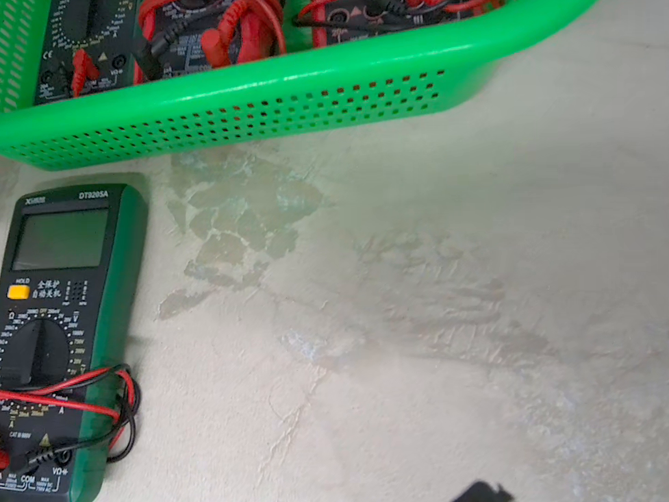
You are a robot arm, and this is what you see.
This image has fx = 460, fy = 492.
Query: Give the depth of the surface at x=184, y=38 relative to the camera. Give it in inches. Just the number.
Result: 9.8
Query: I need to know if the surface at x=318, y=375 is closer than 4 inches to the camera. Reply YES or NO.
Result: NO
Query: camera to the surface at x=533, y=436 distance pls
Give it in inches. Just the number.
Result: 9.0
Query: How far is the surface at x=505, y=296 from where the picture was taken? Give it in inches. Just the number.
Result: 9.7
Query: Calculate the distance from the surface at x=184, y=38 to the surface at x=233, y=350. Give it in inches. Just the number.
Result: 6.5
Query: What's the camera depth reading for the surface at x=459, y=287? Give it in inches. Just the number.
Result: 9.9
